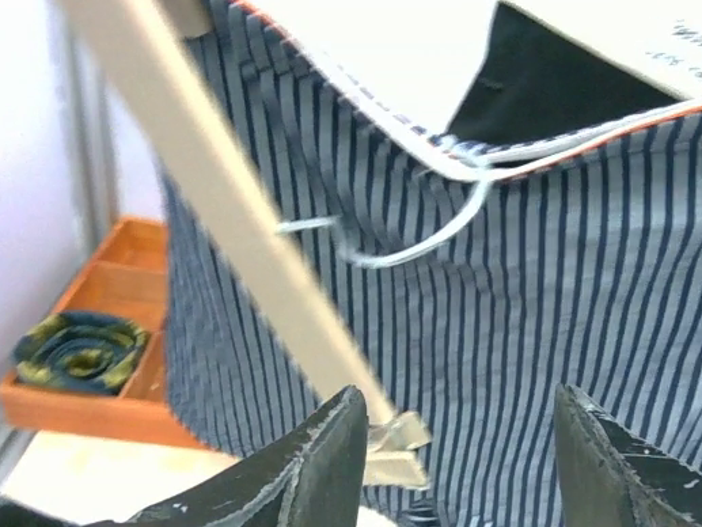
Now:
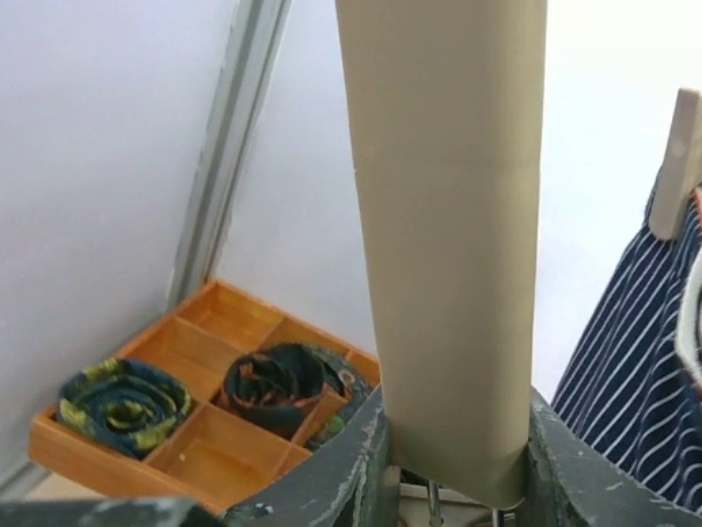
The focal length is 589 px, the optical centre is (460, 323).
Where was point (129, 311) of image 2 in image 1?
[50, 269]
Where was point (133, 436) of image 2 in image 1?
[101, 377]
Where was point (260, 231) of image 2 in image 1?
[151, 156]
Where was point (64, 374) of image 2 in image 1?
[11, 341]
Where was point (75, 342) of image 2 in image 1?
[8, 310]
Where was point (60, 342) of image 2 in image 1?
out of view
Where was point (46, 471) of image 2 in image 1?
[33, 430]
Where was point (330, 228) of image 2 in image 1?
hidden
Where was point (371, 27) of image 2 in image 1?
moved
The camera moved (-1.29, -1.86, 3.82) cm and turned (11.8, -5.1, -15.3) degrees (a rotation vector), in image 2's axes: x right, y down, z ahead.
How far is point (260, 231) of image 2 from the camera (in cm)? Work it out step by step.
Match in image 1: (151, 156)
Lens distortion: small
Without the rotation = (151, 156) rotated by (-11.8, 5.1, 15.3) degrees = (261, 222)
Disparity in y = 222 - 231 = -9 px, too small to triangulate
Estimated depth ≈ 62.2 cm
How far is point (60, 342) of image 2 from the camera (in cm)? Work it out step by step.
Match in image 1: out of view, so can't triangulate
Estimated depth ≈ 47.5 cm
